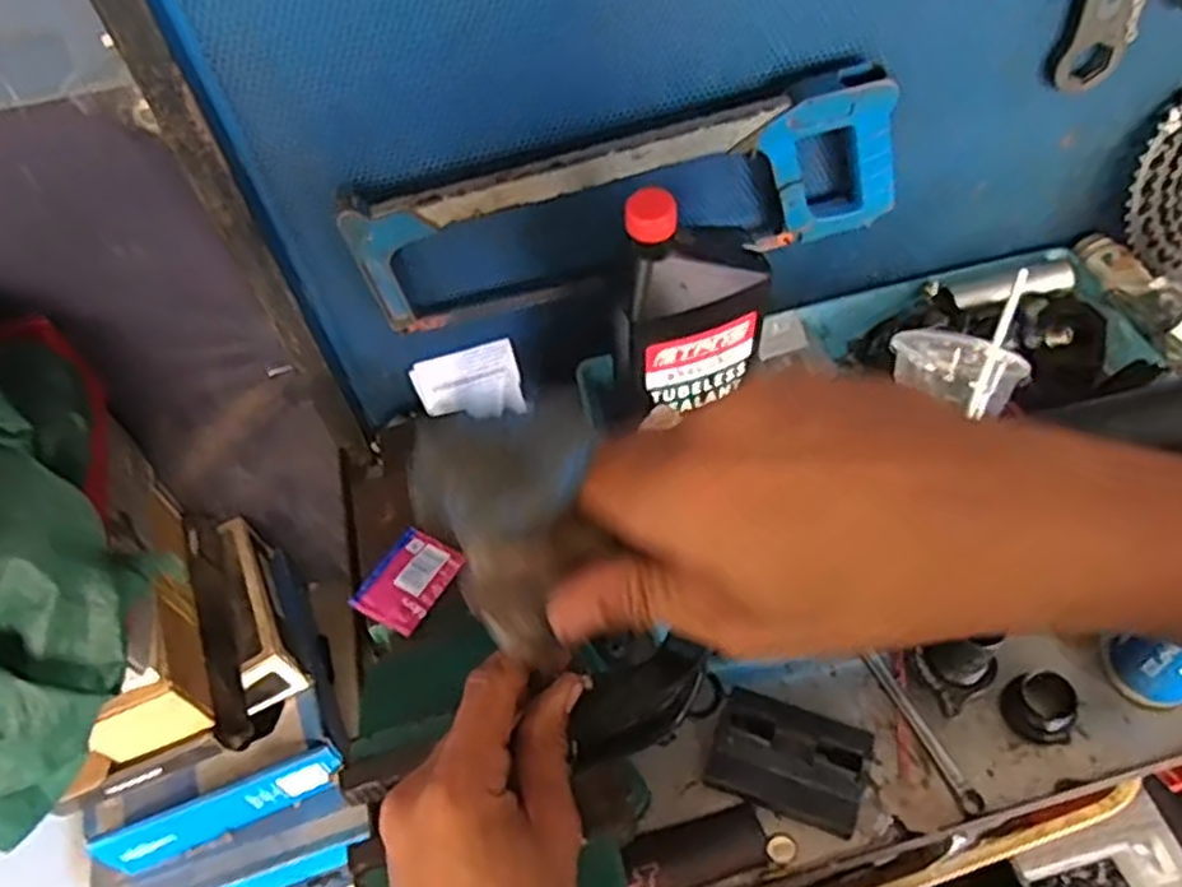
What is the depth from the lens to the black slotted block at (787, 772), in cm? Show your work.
Edge pixels: (714, 734), (866, 788)
Real size across the view: about 10.2 cm
Size in pixels = sqrt((866 - 714)^2 + (788 - 734)^2) = 161 px
Focal length: about 870 px
Distance from the camera = focal length * real size / size in pixels = 870 * 10.2 / 161 = 55.1 cm
